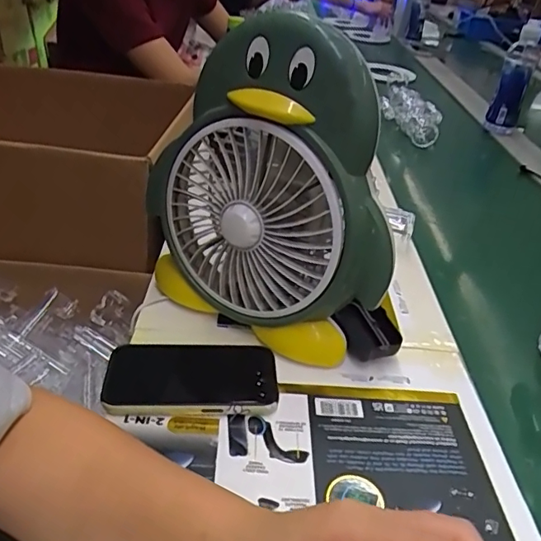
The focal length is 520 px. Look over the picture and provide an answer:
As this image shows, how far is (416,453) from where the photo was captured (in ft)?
1.402

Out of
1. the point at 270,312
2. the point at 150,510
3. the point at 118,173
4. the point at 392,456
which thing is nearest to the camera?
the point at 150,510

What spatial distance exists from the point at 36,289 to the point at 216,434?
1.624 feet

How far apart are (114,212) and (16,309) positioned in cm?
21.4

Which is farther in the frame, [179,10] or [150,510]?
[179,10]

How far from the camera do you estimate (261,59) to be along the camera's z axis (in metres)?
0.423

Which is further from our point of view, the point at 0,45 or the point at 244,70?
the point at 0,45

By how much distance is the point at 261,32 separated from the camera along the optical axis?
1.363 ft

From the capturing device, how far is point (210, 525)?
272 mm

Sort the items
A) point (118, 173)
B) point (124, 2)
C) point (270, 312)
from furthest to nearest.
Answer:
point (124, 2) → point (118, 173) → point (270, 312)

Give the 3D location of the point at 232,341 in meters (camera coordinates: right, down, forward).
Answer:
(-0.038, 0.070, 0.509)

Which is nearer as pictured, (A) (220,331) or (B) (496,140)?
(A) (220,331)

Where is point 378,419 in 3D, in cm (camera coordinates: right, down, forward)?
(9.5, 13.1, 45.6)

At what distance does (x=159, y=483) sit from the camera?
30.6cm

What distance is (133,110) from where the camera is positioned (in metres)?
1.075

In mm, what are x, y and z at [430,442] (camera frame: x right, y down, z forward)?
(135, 145, 439)

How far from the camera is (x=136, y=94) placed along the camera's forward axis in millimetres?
1103

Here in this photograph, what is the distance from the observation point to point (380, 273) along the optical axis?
1.486 ft

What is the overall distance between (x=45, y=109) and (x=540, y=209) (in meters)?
1.023

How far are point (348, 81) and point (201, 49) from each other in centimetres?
140.0

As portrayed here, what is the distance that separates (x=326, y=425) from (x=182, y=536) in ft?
0.639

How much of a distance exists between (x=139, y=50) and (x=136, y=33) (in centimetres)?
3.4

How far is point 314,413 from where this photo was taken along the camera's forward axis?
458 mm
